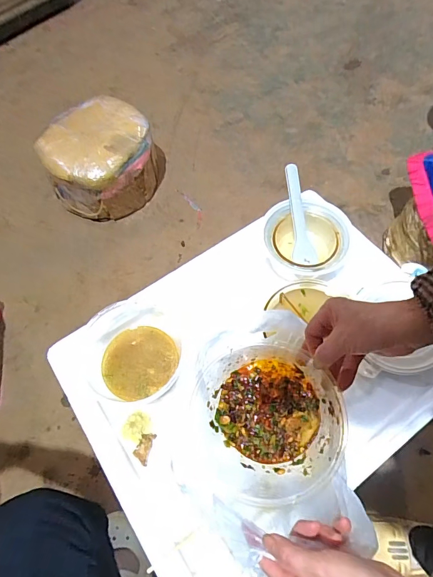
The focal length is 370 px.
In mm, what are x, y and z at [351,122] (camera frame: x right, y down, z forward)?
(565, -693, 1565)

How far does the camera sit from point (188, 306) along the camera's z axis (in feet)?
2.246

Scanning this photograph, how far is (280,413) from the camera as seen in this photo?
456 mm

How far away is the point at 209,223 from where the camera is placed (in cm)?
132.5

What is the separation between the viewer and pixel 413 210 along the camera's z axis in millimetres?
1071

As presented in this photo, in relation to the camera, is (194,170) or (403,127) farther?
(403,127)

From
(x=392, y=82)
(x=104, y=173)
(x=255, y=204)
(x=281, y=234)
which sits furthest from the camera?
(x=392, y=82)

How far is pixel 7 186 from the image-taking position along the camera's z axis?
1.365 meters

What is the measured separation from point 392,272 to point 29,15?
1.879 m

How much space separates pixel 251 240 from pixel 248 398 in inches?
13.29

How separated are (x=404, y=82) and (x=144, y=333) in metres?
1.772

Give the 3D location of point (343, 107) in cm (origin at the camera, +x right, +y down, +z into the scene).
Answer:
(54.6, -77.7, 160.3)

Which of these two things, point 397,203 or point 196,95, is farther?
point 196,95

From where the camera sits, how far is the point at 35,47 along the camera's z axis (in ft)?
5.368

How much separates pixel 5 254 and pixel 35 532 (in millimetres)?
1005

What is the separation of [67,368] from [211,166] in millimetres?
1033

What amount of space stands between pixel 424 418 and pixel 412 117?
1.465 meters

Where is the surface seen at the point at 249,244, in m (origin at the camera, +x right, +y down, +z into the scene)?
(0.063, -0.084, 0.716)

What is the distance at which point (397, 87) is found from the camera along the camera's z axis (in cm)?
168.7

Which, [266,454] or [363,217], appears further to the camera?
[363,217]

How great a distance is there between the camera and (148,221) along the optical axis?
130.8 centimetres

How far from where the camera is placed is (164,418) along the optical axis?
2.009 ft

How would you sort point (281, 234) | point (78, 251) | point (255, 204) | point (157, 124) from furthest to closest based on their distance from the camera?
1. point (157, 124)
2. point (255, 204)
3. point (78, 251)
4. point (281, 234)
